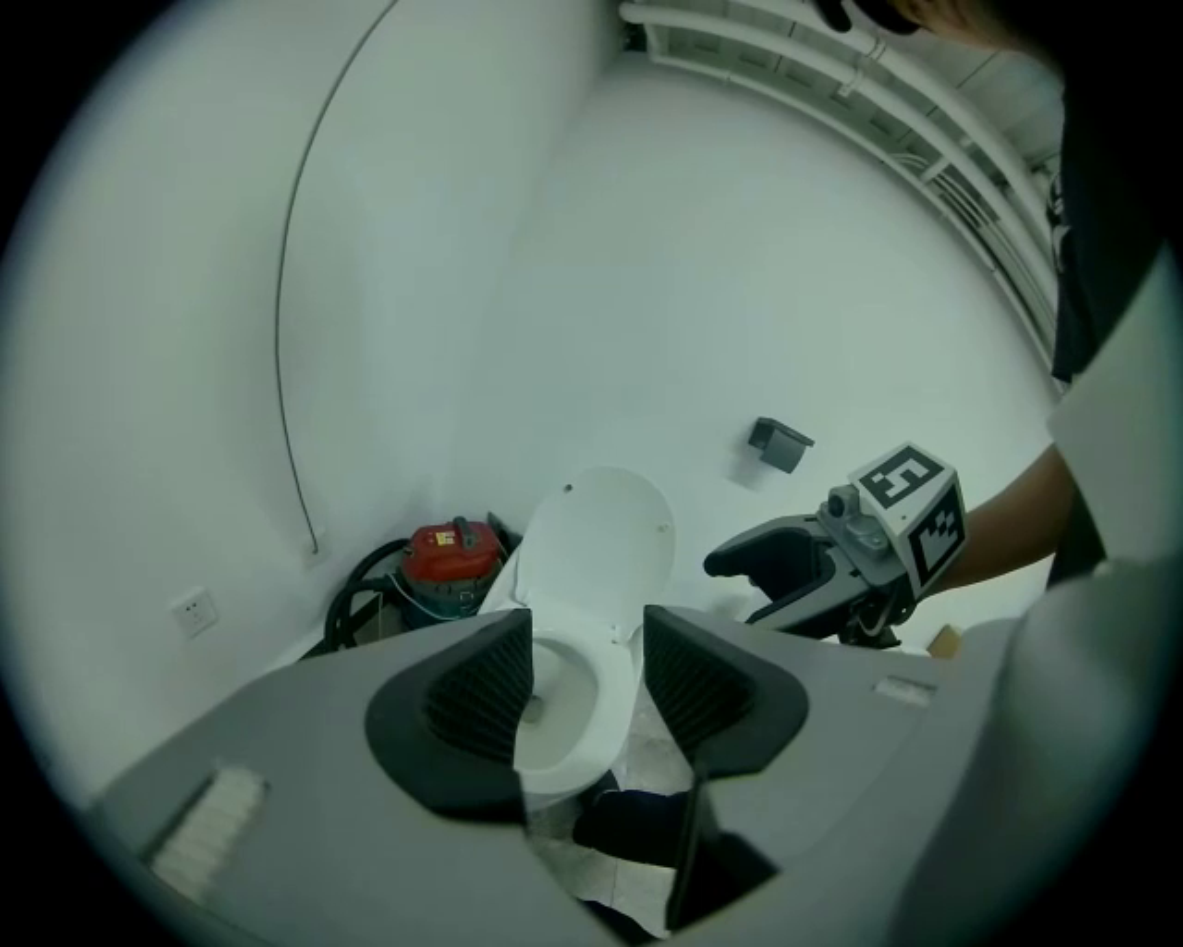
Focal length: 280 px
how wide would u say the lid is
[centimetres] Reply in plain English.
About 35.9 centimeters across.
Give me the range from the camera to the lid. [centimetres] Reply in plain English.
66.4 centimeters or so.
